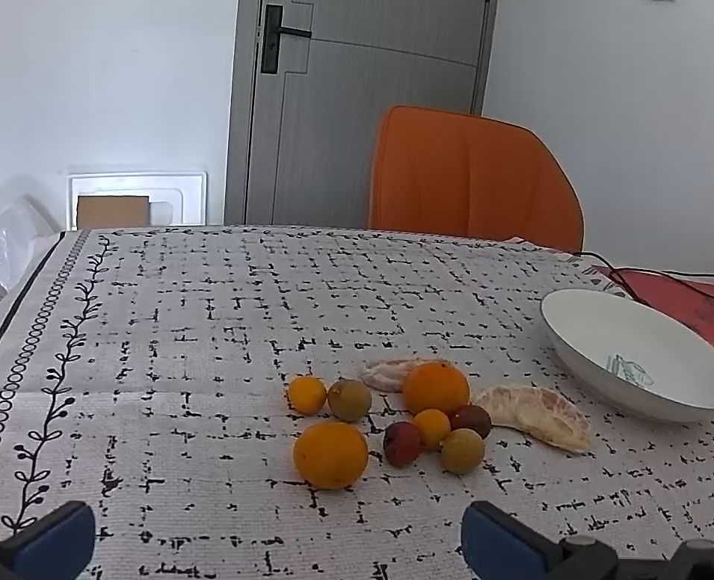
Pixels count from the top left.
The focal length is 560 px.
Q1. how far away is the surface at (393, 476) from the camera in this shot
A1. Approx. 29.9 cm

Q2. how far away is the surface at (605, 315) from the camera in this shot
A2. Approx. 52.1 cm

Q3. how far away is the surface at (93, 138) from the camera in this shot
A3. Approx. 161.7 cm

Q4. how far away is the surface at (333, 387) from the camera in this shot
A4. Approx. 34.2 cm

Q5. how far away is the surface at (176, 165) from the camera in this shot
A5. Approx. 173.8 cm

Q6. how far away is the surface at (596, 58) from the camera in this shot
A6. Approx. 134.0 cm

